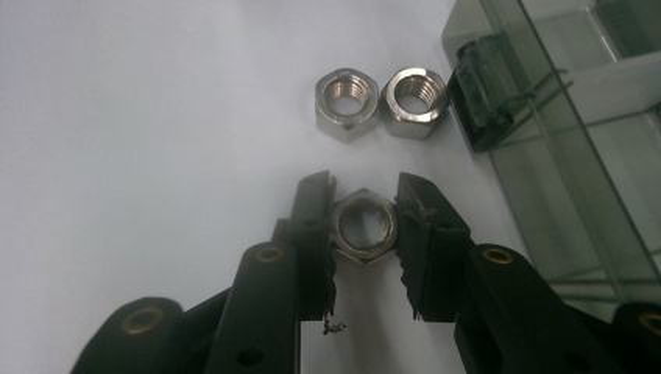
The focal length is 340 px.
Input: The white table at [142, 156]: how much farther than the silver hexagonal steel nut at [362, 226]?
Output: I'd say 0.9 inches.
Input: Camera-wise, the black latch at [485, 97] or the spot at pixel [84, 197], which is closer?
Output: The black latch at [485, 97] is closer to the camera.
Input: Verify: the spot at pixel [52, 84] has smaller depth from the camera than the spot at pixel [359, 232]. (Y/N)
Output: N
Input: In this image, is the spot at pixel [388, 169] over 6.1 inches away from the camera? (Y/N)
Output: N
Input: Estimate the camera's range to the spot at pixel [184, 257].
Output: Estimated at 4.3 inches.
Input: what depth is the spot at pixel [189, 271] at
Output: Depth: 4.3 inches.
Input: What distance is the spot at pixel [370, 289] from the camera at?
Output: It's about 4.2 inches away.
